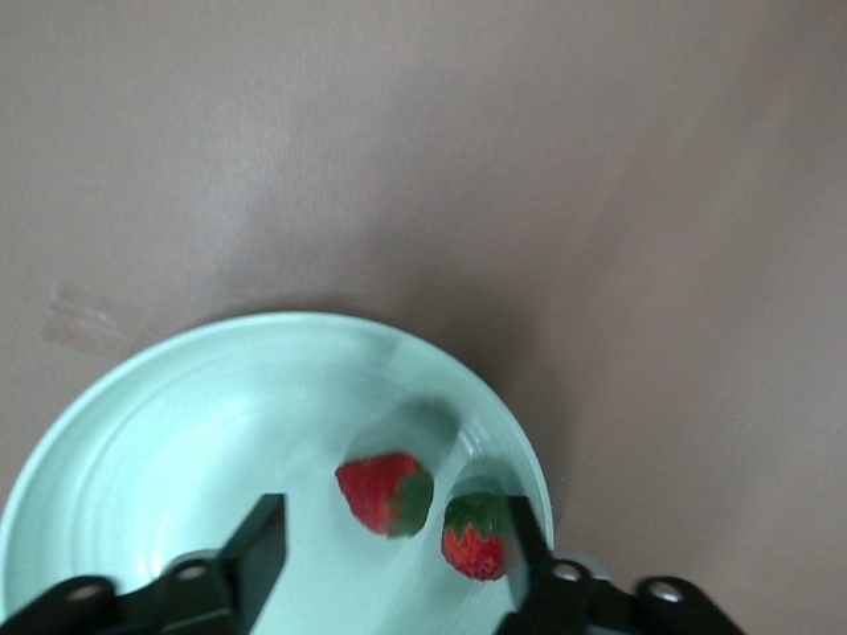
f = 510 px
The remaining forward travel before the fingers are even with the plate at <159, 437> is 3 cm.
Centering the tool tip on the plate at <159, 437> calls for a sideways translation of 9 cm left.
